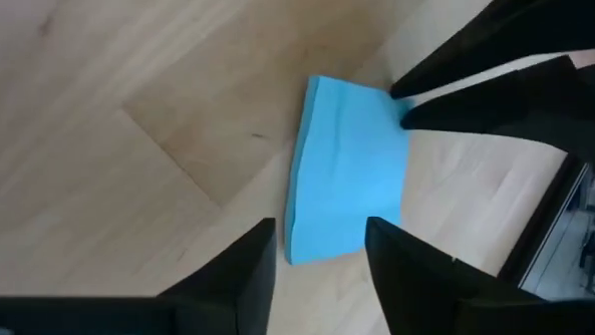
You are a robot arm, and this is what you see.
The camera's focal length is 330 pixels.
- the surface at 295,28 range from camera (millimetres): 117
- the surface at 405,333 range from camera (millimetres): 78
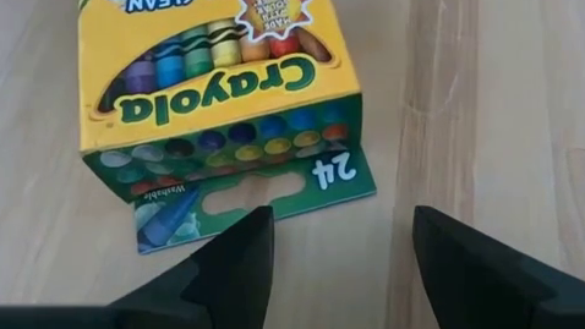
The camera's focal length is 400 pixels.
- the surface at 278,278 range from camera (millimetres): 108
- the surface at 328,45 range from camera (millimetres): 104
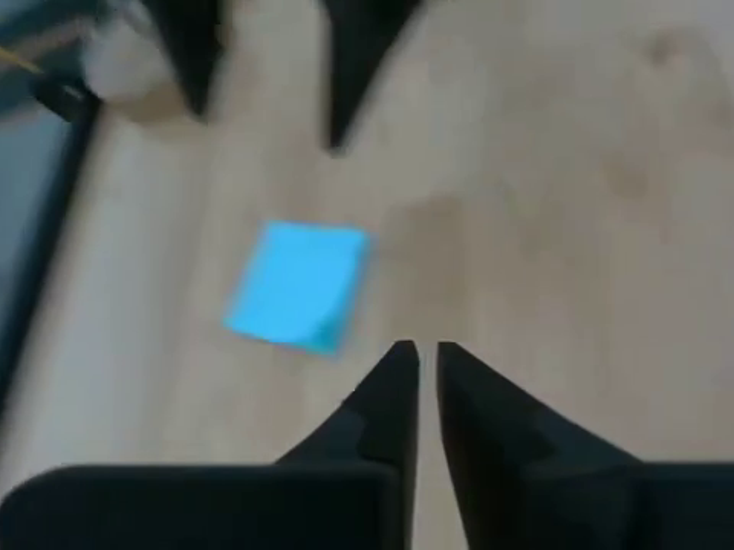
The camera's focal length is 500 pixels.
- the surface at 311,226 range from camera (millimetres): 311
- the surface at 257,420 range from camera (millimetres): 278
